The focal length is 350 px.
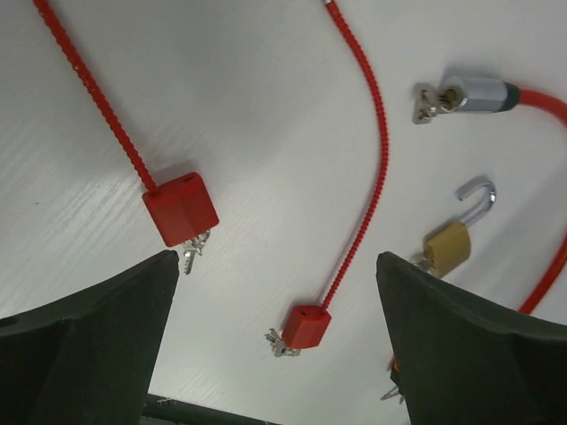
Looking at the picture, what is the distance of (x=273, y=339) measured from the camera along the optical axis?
0.959ft

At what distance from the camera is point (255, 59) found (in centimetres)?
18.9

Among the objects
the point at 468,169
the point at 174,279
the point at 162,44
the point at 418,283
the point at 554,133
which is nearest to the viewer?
the point at 418,283

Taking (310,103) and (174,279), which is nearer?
(174,279)

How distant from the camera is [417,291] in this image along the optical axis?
0.106 m

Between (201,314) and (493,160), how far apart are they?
28.1cm

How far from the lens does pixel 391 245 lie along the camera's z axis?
302 millimetres

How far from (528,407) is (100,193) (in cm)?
19.6

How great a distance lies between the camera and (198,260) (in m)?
0.231

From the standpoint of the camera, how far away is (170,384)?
0.271m

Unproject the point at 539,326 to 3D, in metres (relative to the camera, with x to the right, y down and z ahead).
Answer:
(0.057, 0.025, 0.075)

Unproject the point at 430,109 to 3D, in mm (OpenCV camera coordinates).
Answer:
(100, -70, 237)

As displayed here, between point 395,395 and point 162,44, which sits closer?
point 162,44

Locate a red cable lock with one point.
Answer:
(181, 208)

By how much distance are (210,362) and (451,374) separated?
23.2 cm

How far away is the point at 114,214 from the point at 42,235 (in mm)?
37

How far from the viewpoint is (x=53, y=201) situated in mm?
180

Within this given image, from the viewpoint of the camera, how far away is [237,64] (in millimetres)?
187
